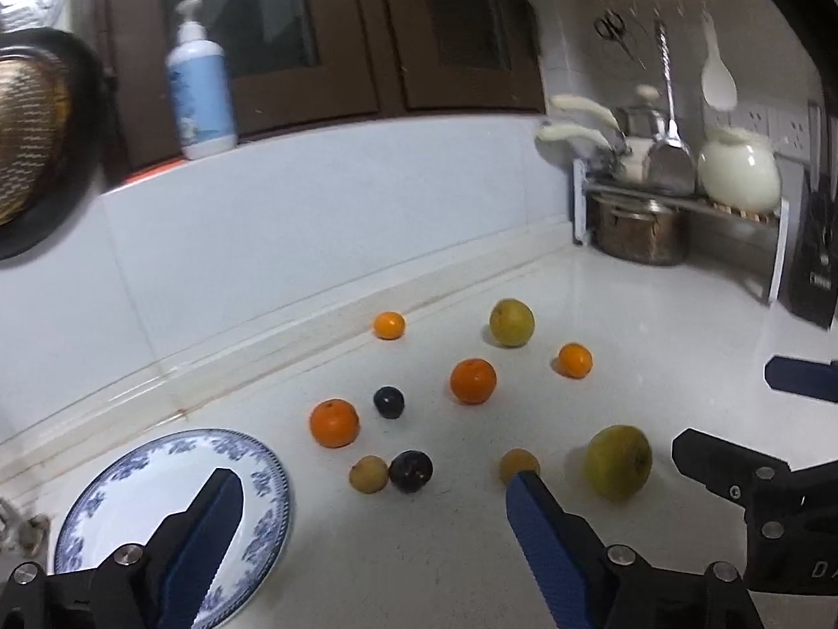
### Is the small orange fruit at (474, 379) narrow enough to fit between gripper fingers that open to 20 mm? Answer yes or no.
no

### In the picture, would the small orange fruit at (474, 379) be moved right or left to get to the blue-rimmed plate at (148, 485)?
left

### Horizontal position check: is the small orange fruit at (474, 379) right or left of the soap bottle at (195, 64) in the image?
right

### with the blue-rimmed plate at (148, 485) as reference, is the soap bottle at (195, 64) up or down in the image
up

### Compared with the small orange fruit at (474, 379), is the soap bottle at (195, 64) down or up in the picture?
up

